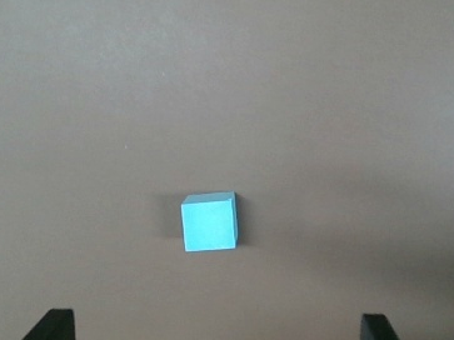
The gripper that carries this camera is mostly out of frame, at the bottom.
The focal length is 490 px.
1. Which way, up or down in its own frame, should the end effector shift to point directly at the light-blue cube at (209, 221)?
down
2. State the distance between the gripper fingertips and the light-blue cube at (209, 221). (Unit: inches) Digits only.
16.6
